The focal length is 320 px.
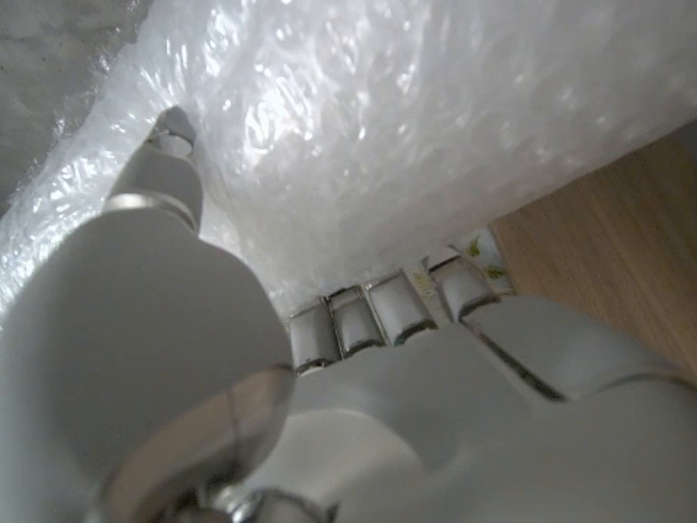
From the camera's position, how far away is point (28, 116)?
29.51 inches

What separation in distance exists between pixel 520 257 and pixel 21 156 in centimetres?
121.2

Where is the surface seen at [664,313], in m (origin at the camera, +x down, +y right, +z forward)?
(0.036, 0.237, 0.262)

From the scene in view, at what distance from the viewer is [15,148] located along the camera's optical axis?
0.81 metres

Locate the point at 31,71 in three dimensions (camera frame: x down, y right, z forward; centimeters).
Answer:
(-38.9, -70.9, 68.0)

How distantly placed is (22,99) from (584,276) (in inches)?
44.83

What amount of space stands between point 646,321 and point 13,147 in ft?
4.23

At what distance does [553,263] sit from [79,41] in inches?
37.18

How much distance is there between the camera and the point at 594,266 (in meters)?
0.32

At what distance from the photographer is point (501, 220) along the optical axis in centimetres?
48.5

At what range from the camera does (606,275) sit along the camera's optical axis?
0.31 m

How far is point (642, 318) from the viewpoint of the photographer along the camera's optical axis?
280 mm

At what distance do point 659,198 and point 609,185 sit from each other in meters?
0.05

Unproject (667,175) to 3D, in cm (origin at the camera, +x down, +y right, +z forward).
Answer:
(-5.7, 22.8, 25.2)

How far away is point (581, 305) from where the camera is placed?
344 mm

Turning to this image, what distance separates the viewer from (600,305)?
322 millimetres

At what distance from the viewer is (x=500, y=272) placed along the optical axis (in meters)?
0.49
